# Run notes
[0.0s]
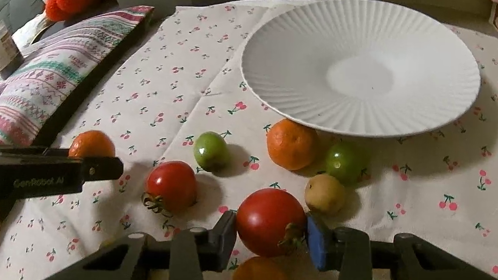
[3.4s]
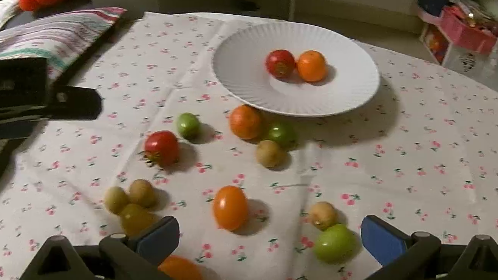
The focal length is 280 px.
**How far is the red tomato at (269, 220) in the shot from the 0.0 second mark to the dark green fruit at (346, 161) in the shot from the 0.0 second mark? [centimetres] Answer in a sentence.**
The dark green fruit at (346, 161) in the shot from the 0.0 second mark lies at a distance from the red tomato at (269, 220) in the shot from the 0.0 second mark of about 7.5 cm.

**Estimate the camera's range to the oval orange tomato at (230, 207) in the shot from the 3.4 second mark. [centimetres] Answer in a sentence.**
In camera coordinates, the oval orange tomato at (230, 207) in the shot from the 3.4 second mark has a depth of 22.4 cm.

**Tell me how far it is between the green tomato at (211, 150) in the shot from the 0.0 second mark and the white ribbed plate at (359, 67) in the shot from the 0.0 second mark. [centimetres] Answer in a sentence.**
The distance of the green tomato at (211, 150) in the shot from the 0.0 second mark from the white ribbed plate at (359, 67) in the shot from the 0.0 second mark is about 16.4 cm.

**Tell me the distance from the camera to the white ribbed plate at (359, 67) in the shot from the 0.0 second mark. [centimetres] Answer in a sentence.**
The white ribbed plate at (359, 67) in the shot from the 0.0 second mark has a depth from the camera of 25.7 cm.

